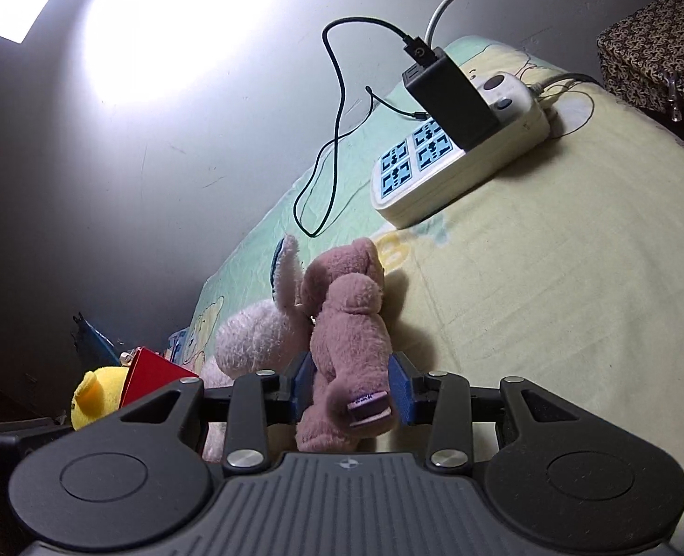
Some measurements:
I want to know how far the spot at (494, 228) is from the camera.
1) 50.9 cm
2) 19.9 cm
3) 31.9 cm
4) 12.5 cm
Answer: 2
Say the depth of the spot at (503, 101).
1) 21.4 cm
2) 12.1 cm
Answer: 1
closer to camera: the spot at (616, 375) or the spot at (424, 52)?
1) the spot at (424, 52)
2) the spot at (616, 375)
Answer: 2
